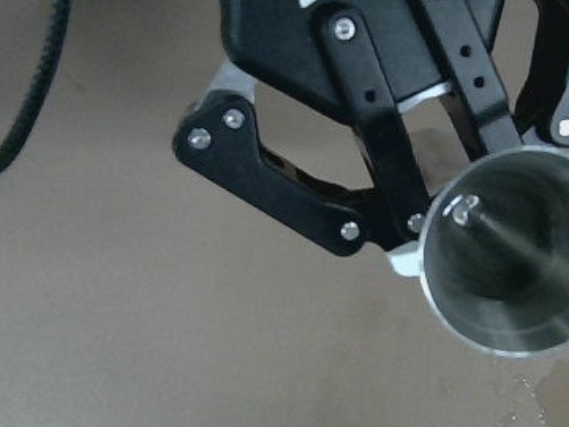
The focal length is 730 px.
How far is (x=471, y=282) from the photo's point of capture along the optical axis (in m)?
0.181

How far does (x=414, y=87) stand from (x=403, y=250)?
1.80 inches

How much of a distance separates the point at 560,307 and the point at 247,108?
9.1cm

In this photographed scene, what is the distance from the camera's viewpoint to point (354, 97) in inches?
7.30

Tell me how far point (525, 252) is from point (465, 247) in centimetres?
1.6

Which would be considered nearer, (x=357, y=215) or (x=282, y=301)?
(x=357, y=215)

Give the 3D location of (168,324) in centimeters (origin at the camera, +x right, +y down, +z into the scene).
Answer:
(-6.0, 5.9, 39.3)

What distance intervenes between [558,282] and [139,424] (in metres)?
0.281

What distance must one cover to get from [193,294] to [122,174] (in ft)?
0.241

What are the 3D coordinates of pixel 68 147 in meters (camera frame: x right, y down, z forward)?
(-0.112, -0.034, 0.401)

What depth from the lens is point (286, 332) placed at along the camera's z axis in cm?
38.4

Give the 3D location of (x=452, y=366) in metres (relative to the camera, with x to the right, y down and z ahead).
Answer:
(0.087, 0.079, 0.372)

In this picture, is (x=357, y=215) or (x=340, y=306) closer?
(x=357, y=215)

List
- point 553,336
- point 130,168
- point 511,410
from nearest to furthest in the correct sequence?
point 553,336 → point 511,410 → point 130,168

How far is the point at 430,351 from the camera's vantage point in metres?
0.374

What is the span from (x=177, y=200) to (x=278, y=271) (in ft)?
0.213

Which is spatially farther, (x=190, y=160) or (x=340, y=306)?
(x=340, y=306)

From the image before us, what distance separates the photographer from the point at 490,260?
7.39 inches

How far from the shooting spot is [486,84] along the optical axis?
0.186 meters

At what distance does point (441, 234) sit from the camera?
184 mm

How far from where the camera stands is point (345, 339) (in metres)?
0.380

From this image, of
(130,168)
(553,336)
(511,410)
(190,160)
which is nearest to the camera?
(553,336)

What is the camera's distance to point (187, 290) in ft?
1.286
